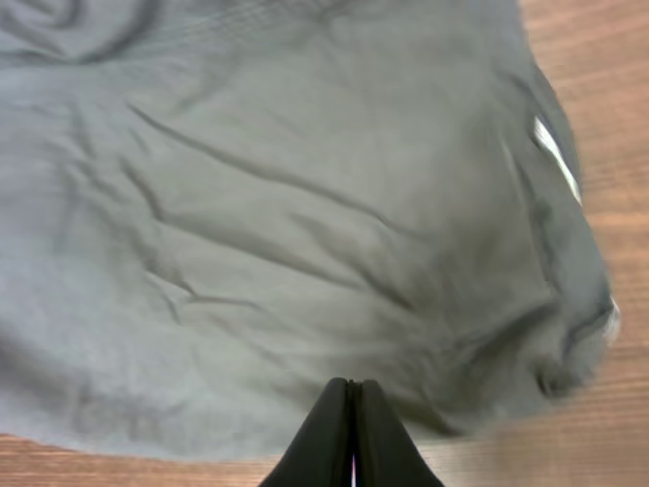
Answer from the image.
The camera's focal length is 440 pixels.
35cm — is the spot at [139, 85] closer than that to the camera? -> yes
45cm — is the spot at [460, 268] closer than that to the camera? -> yes
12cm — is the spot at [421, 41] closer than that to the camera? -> no
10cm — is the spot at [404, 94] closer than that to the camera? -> no
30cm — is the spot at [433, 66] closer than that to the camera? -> yes
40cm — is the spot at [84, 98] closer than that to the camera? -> yes
